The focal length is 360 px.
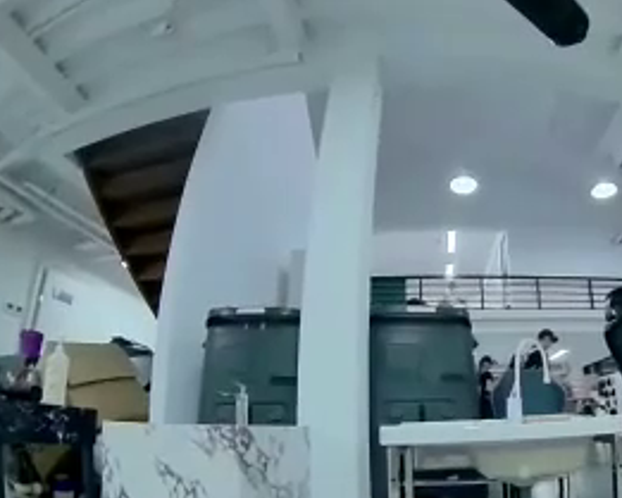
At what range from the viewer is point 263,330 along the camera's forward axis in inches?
66.74

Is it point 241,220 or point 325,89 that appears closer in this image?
point 325,89

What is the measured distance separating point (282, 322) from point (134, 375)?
1.055m

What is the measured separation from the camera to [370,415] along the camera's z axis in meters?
1.390

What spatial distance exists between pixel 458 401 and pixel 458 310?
0.424 metres

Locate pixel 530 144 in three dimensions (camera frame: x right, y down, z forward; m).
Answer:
(3.209, -1.848, 5.031)

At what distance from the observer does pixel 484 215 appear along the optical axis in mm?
6678

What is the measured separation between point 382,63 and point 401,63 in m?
0.102

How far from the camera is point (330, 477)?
3.464ft

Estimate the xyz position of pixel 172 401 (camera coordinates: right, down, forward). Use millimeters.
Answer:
(-680, 657, 1653)

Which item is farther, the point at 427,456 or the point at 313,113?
the point at 313,113

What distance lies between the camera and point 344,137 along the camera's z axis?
1681 mm

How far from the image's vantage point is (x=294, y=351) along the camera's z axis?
1610mm

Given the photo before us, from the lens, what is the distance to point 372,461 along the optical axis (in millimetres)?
1289

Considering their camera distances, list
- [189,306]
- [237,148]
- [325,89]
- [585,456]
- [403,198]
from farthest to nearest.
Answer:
[403,198]
[237,148]
[325,89]
[189,306]
[585,456]

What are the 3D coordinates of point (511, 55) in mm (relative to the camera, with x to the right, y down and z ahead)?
(950, -1109, 1724)

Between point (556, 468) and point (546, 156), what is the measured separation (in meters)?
5.829

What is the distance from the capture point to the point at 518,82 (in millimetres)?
1843

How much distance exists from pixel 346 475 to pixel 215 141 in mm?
1984

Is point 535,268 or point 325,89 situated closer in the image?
point 325,89

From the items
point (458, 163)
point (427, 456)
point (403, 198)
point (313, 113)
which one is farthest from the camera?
point (403, 198)

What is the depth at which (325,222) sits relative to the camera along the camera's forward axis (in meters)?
1.495

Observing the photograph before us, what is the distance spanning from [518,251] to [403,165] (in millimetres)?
2848
